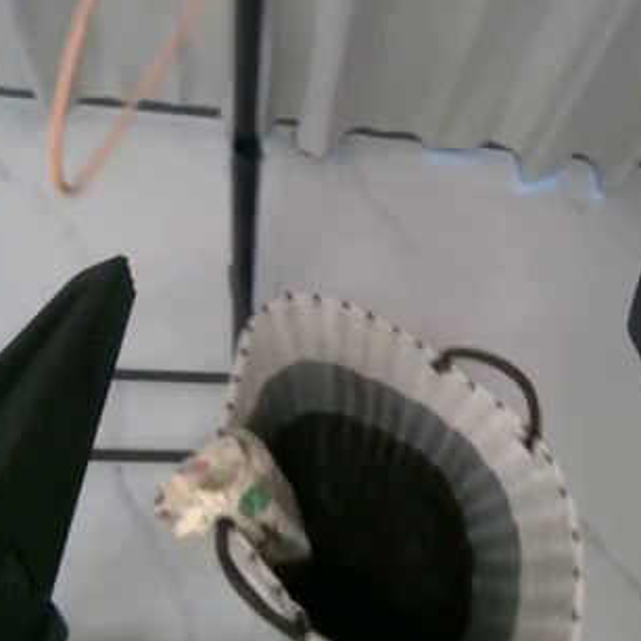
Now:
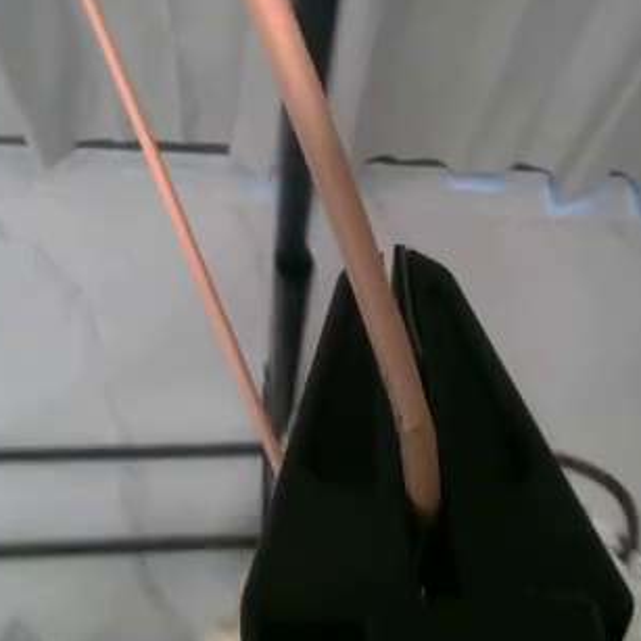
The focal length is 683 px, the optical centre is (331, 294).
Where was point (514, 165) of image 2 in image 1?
[484, 143]
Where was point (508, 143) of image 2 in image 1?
[478, 120]
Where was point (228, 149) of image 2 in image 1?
[220, 112]
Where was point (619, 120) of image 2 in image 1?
[577, 101]
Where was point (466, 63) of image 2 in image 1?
[438, 41]
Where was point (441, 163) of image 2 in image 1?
[416, 137]
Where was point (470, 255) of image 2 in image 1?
[438, 222]
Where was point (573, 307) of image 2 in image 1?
[529, 274]
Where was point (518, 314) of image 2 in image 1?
[478, 276]
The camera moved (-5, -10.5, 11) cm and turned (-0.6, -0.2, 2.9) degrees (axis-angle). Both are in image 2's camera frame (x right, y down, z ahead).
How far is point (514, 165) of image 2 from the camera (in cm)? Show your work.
Same point in image 1: (484, 143)
Lens distortion: small
Without the rotation = (484, 143) rotated by (0.6, 0.2, -2.9) degrees = (479, 128)
Parallax in y = 128 - 165 = -37 px
Pixels from centre = 128 - 294 = -166 px
Depth = (focal length × move down - pixels from centre × move ahead) / parallax = (683 × (-10.5) - (-166) × 11) / (-37) = (-7171.5 - (-1826)) / (-37) = -5345.5 / (-37) = 144.5 cm
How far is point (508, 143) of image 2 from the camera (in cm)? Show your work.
Same point in image 1: (478, 120)
Lens distortion: small
Without the rotation = (478, 120) rotated by (0.6, 0.2, -2.9) degrees = (472, 105)
Parallax in y = 105 - 143 = -38 px
Pixels from centre = 105 - 294 = -189 px
Depth = (focal length × move down - pixels from centre × move ahead) / parallax = (683 × (-10.5) - (-189) × 11) / (-38) = (-7171.5 - (-2079)) / (-38) = -5092.5 / (-38) = 134.0 cm
